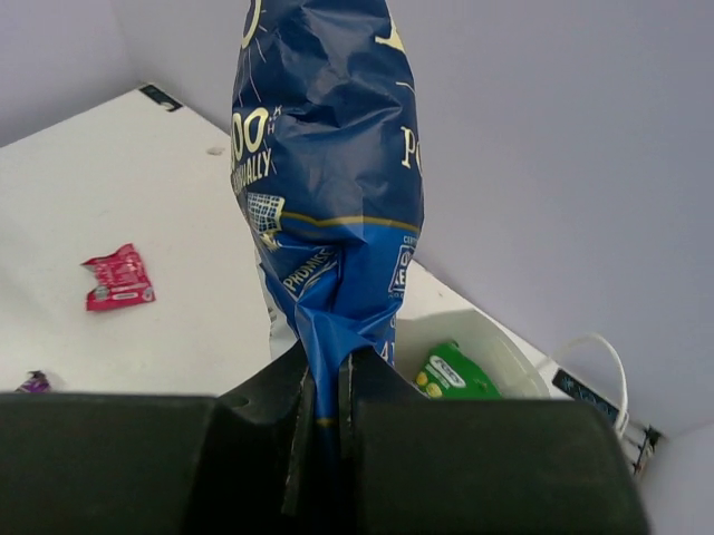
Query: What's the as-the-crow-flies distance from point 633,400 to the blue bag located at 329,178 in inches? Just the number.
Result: 27.3
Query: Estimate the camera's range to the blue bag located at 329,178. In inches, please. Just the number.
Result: 3.9
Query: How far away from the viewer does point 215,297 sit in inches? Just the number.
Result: 26.1
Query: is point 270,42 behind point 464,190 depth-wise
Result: no
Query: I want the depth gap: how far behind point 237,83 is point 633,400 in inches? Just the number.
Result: 20.1
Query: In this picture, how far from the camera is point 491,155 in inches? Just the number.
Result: 21.2
